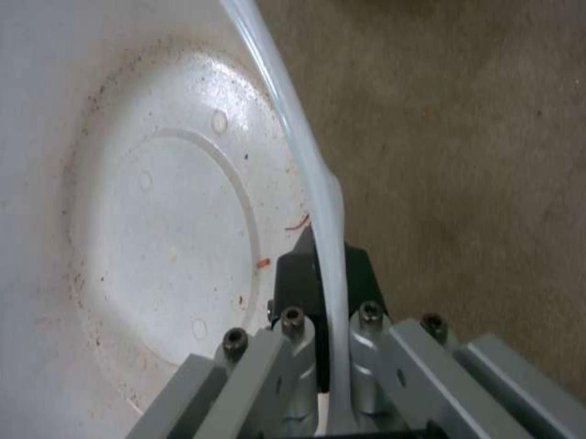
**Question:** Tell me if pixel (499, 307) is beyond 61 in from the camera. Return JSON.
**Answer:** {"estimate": false}

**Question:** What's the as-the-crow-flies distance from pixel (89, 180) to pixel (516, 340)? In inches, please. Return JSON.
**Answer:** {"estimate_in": 32.4}

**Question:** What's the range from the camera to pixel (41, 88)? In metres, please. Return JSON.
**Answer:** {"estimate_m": 0.177}

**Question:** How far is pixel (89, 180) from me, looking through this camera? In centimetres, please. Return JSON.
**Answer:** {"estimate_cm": 20.4}

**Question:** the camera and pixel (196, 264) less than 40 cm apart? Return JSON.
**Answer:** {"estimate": true}

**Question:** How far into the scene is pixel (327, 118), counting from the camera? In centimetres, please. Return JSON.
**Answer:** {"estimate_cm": 75.4}

